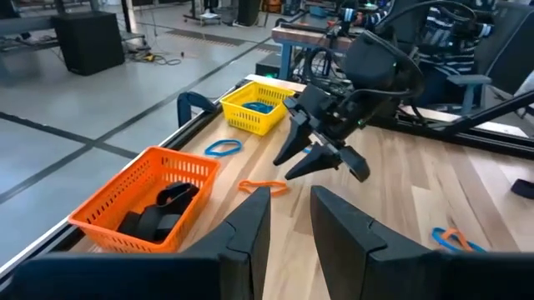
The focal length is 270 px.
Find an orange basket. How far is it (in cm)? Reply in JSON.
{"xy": [163, 166], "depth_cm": 40.1}
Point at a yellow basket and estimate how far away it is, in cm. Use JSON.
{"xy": [256, 122], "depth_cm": 53.8}
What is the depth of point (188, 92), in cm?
59.4
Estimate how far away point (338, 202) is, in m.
0.088
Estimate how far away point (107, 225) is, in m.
0.321
